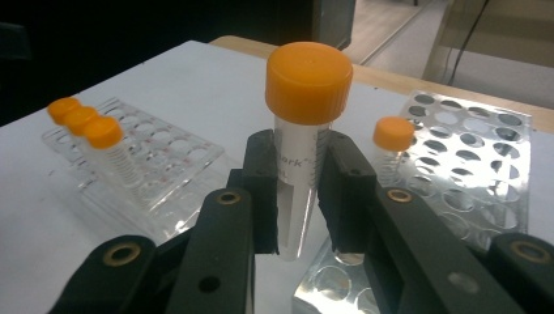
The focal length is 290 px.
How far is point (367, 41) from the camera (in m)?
2.382
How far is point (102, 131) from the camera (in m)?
0.178
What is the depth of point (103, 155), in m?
0.188
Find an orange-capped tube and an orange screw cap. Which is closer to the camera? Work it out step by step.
Orange-capped tube: pixel (309, 77), depth ≈ 5.7 cm
Orange screw cap: pixel (102, 128), depth ≈ 18.0 cm
Depths: 5.7 < 18.0
Closer to the camera: orange-capped tube
